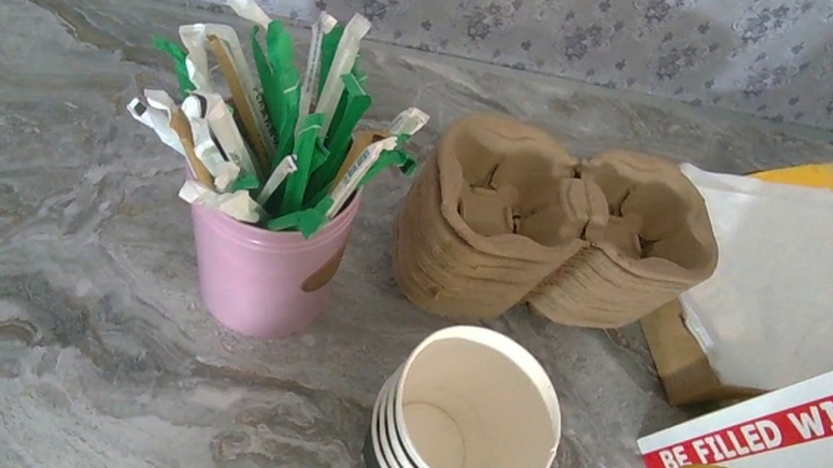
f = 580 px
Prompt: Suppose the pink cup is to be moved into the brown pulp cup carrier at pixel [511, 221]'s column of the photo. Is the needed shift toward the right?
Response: yes

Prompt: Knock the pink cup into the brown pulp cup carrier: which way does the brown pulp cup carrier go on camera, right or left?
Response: right

